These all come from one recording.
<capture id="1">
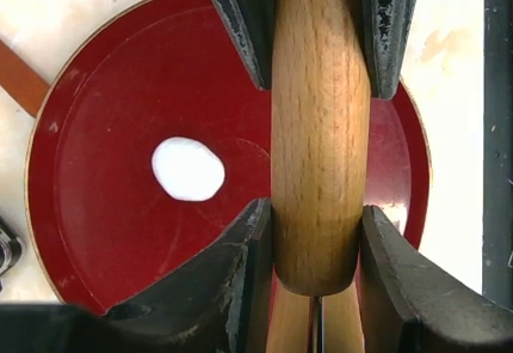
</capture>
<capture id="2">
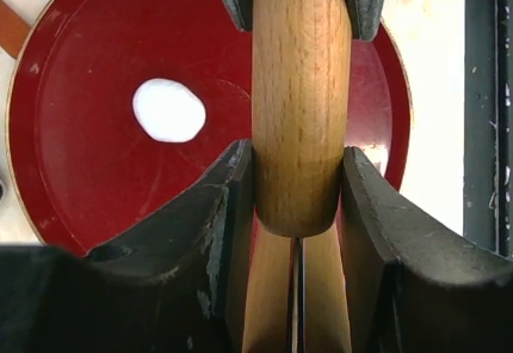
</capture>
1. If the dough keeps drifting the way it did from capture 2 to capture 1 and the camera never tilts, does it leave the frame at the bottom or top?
Bottom
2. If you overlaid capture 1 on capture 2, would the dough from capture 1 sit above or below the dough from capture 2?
Below
